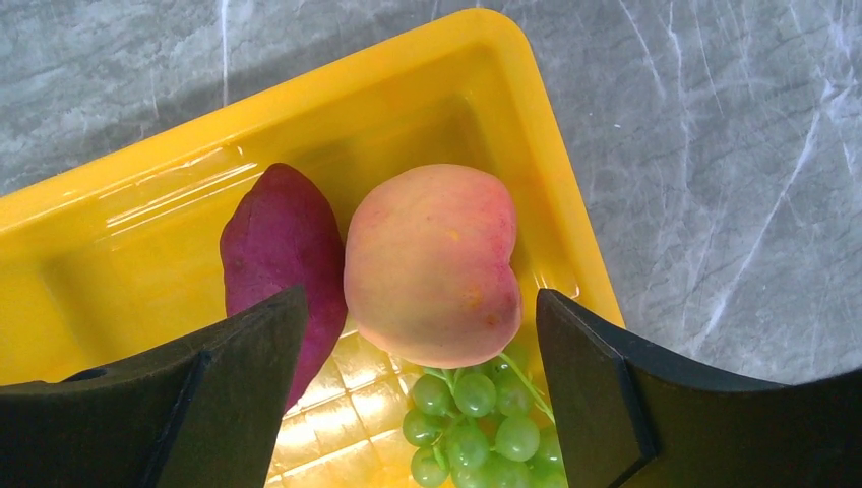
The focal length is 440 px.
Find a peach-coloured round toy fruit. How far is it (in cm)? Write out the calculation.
Pixel: (432, 294)
Endpoints: (433, 165), (433, 366)
Size in pixels = 366 - 165 = 201 px
Real size ≈ 7.2 cm
Depth = focal length × real size / size in pixels = 440 × 7.2 / 201 = 15.8 cm
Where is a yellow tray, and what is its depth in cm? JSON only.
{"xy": [462, 61], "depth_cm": 15.9}
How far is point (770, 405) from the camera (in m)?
0.045
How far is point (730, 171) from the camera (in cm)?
22.1
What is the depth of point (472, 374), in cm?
19.6
